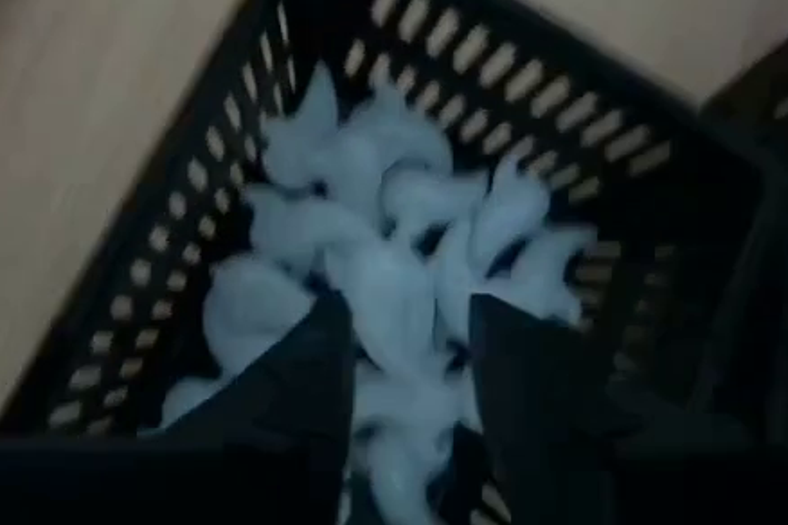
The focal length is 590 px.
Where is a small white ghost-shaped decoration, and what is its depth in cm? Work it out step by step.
Pixel: (256, 306)
Endpoints: (205, 338), (284, 272)
Apparent size = sqrt((284 - 205)^2 + (338 - 272)^2) = 103 px
Physical size ≈ 2.3 cm
Depth = focal length * physical size / apparent size = 590 * 2.3 / 103 = 13.2 cm
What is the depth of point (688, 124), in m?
0.118
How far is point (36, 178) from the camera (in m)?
0.143
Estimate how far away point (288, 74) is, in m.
0.131
